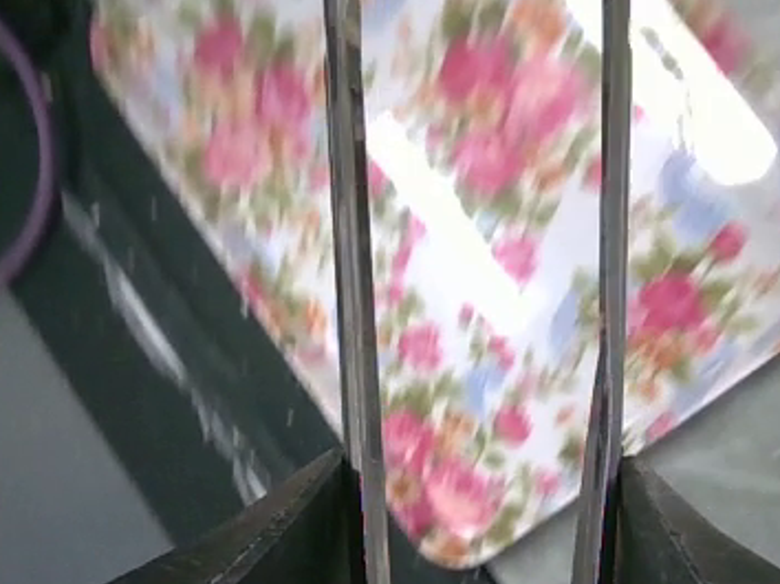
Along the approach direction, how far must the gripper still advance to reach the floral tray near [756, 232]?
Approximately 163 mm.
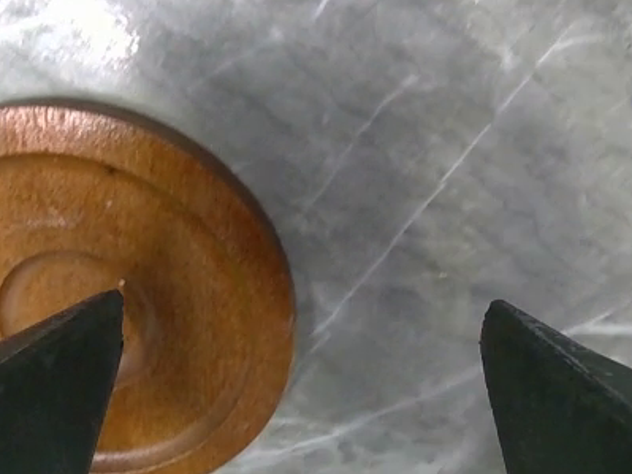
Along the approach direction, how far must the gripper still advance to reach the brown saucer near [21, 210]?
Approximately 13 mm.
